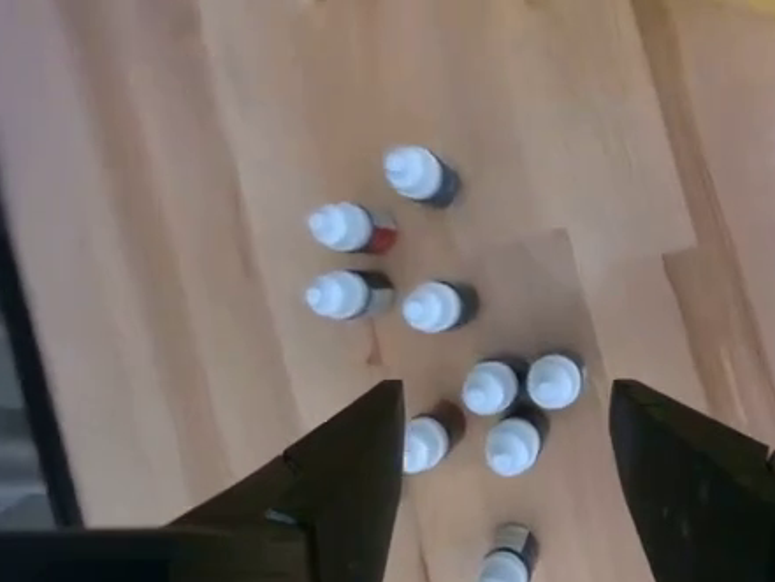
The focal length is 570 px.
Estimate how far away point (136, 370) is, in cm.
27.8
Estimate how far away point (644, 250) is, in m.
0.21
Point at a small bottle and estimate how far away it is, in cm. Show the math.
Pixel: (348, 296)
Endpoints: (348, 271), (348, 319)
Size in the image = 319 - 271 = 48 px
Actual size: about 1.7 cm
Distance = focal length * actual size / size in the image = 570 * 1.7 / 48 = 20.2 cm
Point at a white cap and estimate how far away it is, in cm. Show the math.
Pixel: (556, 380)
Endpoints: (555, 354), (555, 408)
Size in the image = 408 - 354 = 54 px
Actual size: about 1.9 cm
Distance = focal length * actual size / size in the image = 570 * 1.9 / 54 = 20.1 cm
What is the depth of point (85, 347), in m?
0.29
